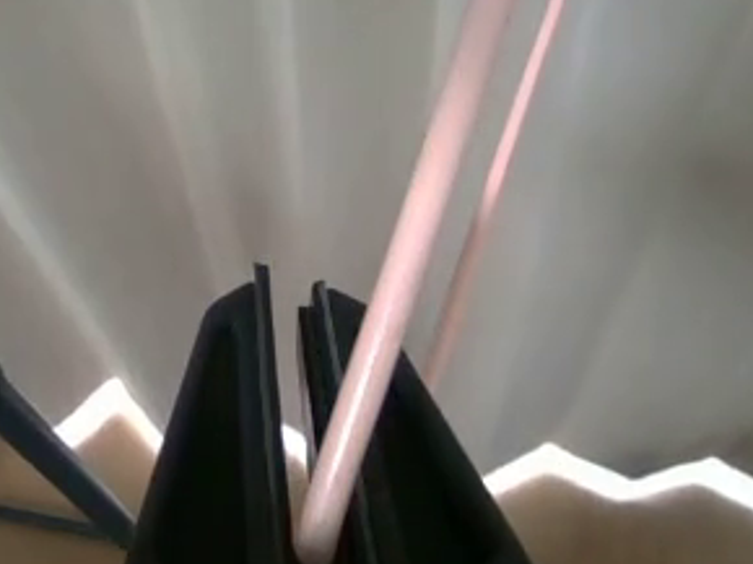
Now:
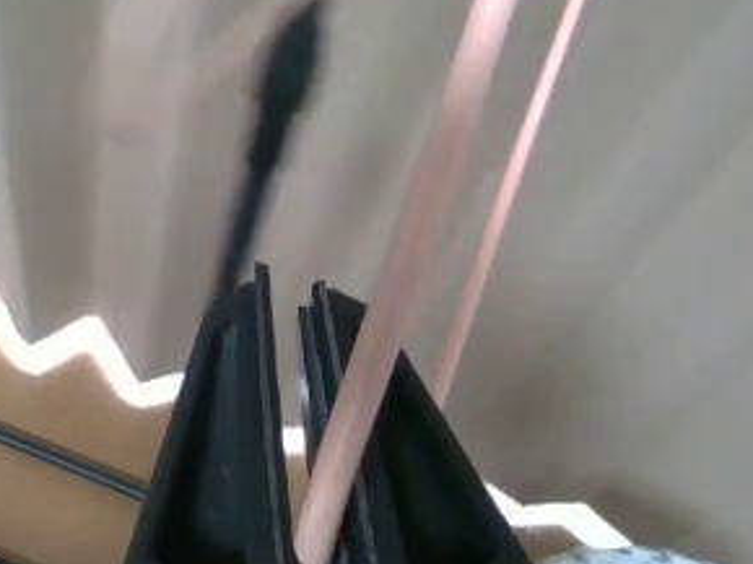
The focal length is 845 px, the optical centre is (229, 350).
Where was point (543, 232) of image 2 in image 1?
[535, 231]
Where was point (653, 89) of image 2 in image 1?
[594, 64]
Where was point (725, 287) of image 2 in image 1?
out of view
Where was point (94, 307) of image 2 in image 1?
[110, 371]
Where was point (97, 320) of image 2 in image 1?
[120, 379]
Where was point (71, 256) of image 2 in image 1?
[55, 342]
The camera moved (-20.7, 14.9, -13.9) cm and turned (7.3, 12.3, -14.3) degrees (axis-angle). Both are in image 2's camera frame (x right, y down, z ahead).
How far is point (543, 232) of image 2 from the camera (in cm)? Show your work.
Match in image 1: (535, 231)
Lens distortion: small
With the camera's turn undone = (535, 231) rotated by (-7.3, -12.3, 14.3) degrees = (348, 395)
Parallax in x = 348 - 543 = -195 px
Pixels from centre = 348 - 229 = 119 px
Depth = (focal length * move right - pixels from centre * move ahead) / parallax = (845 * (-20.7) - 119 * (-13.9)) / (-195) = (-17491.5 - (-1654.1)) / (-195) = -15837.4 / (-195) = 81.2 cm
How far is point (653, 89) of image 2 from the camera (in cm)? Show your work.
Match in image 1: (594, 64)
Lens distortion: small
With the camera's turn undone = (594, 64) rotated by (-7.3, -12.3, 14.3) degrees = (429, 262)
Parallax in x = 429 - 653 = -224 px
Pixels from centre = 429 - 229 = 200 px
Depth = (focal length * move right - pixels from centre * move ahead) / parallax = (845 * (-20.7) - 200 * (-13.9)) / (-224) = (-17491.5 - (-2780)) / (-224) = -14711.5 / (-224) = 65.7 cm
